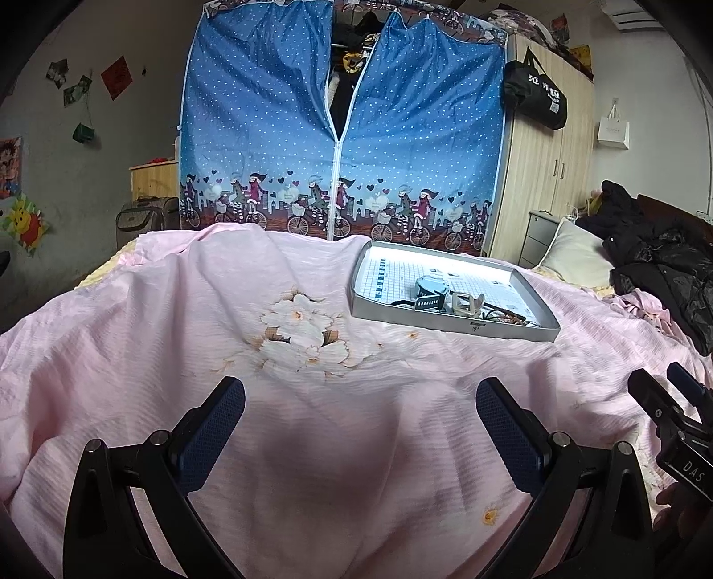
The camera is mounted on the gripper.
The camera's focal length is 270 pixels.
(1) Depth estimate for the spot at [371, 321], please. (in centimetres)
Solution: 37.9 centimetres
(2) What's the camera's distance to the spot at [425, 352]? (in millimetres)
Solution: 327 millimetres
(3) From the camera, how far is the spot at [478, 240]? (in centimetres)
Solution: 128.4 centimetres
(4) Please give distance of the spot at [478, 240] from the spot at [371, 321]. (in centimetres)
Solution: 113.7 centimetres
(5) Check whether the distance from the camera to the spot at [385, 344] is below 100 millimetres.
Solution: No
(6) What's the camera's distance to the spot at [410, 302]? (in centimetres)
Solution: 43.3 centimetres
